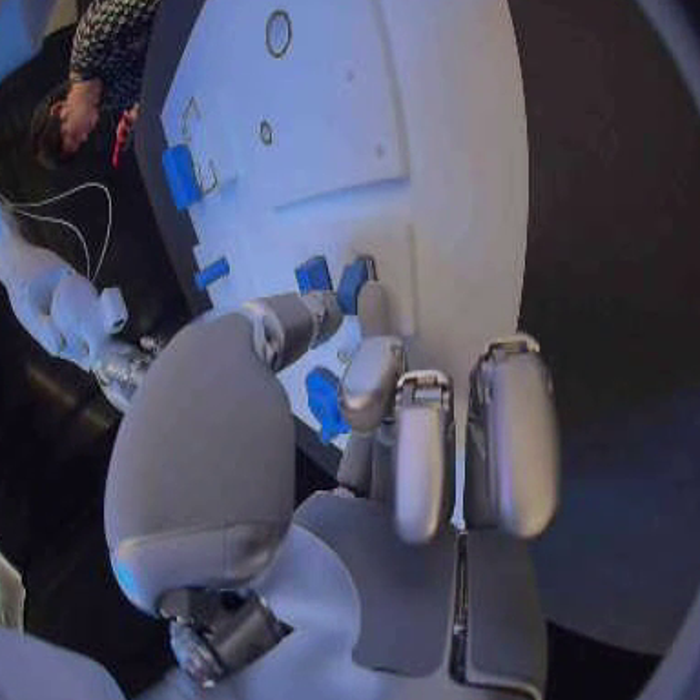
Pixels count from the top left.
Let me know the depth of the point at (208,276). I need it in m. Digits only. 0.225
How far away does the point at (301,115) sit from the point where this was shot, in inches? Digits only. 4.3
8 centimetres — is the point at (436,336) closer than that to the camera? No.
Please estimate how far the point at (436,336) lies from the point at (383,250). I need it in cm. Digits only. 4.7
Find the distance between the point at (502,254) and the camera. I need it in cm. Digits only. 9.4
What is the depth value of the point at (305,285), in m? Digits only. 0.147
